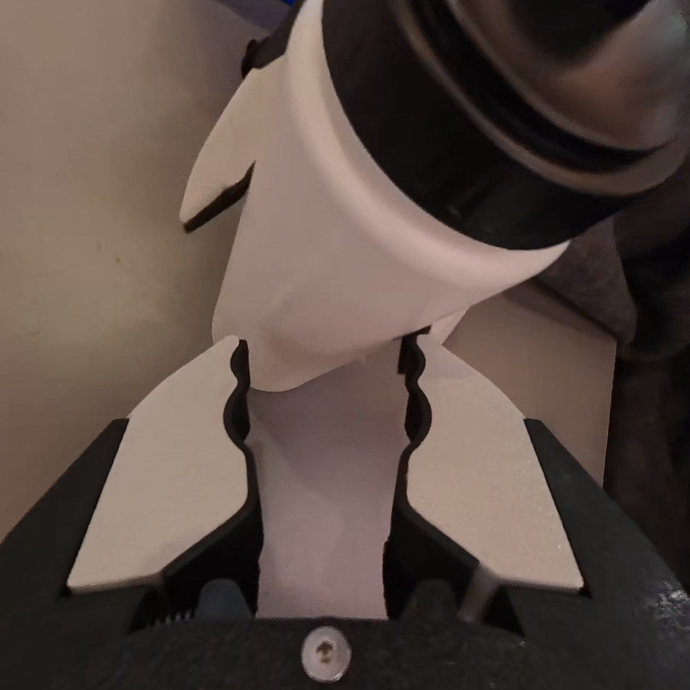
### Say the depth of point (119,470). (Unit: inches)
3.0 inches from the camera.

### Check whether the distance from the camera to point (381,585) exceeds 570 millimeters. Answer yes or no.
no

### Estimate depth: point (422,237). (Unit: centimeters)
7.0 centimeters from the camera.

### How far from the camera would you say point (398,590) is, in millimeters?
Its depth is about 242 millimeters.

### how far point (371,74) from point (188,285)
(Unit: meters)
My estimate is 0.206 meters.

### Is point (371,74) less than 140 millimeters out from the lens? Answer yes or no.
yes

